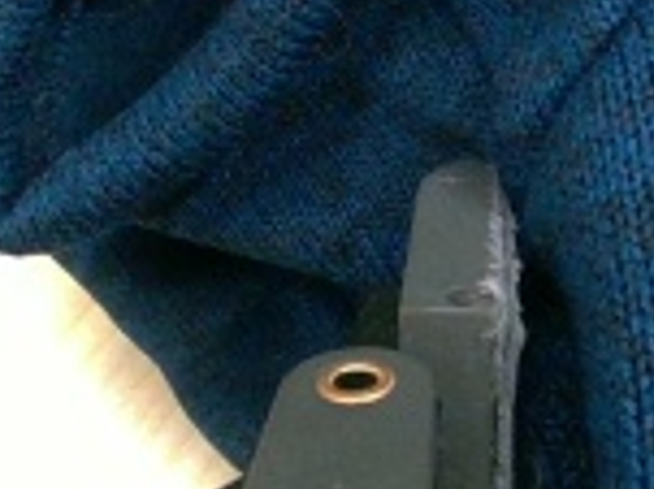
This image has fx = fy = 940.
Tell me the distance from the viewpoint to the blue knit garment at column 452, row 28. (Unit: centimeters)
It's roughly 9.9 cm from the lens.
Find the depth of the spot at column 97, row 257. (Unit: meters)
Roughly 0.151 m.
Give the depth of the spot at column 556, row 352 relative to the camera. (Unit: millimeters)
It's about 91 mm away.
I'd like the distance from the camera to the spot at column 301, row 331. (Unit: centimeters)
It's roughly 14.0 cm from the lens.
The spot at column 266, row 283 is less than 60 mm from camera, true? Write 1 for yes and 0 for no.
0
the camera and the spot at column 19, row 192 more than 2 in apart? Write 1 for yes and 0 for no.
1
